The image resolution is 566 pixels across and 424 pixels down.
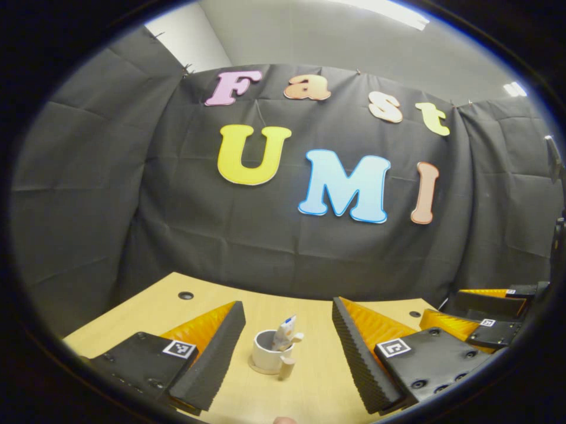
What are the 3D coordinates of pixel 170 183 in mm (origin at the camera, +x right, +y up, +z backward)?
(-599, 178, -872)

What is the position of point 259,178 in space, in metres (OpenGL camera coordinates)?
(-0.113, 0.182, -0.875)

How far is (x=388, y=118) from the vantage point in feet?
2.705

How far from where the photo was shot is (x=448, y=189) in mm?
776

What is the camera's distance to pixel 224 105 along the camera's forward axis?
0.890 metres

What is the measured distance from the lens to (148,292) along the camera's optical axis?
528 mm

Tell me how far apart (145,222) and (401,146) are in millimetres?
1471

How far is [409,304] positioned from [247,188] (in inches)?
41.10

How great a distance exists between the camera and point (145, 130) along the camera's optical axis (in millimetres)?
820

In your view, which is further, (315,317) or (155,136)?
(155,136)

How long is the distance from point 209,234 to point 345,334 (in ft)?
2.826

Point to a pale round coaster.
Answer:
(263, 371)

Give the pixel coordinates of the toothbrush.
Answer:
(295,338)

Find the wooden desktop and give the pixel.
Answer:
(313, 388)

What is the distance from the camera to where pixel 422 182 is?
2.555ft

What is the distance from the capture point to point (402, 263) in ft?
2.578

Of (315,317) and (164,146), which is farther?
(164,146)

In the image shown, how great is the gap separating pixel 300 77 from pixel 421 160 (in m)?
0.908

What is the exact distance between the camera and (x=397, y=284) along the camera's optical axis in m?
0.784

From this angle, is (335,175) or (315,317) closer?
(315,317)
